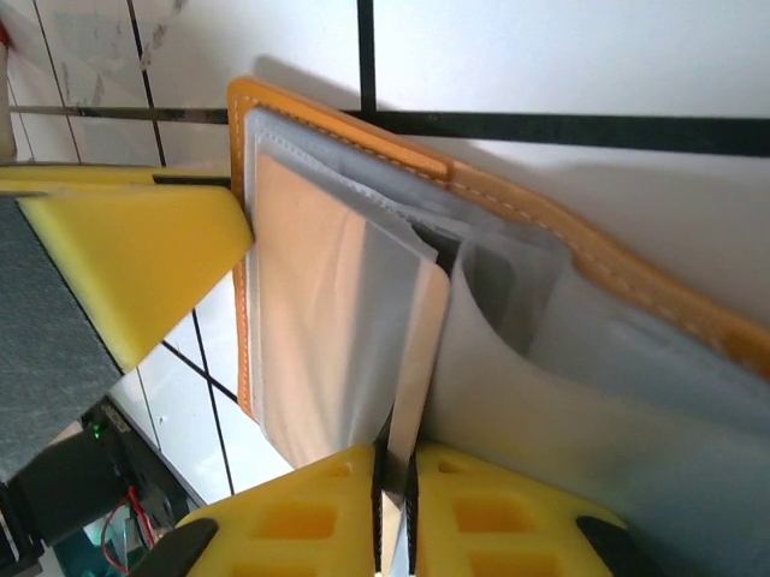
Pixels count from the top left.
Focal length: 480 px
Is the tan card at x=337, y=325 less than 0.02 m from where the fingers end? no
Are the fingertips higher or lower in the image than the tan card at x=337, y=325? lower
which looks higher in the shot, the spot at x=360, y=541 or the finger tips the finger tips
